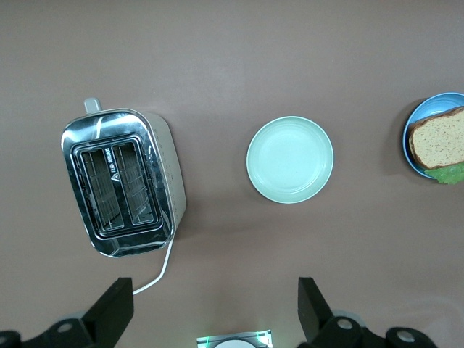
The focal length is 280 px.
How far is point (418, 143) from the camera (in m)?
0.640
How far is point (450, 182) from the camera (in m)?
0.656
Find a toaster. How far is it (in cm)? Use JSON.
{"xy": [119, 154], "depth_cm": 46.9}
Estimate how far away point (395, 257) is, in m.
0.713
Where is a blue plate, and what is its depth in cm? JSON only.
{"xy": [440, 103], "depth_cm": 64.0}
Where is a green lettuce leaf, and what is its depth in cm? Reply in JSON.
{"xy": [452, 174], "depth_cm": 64.9}
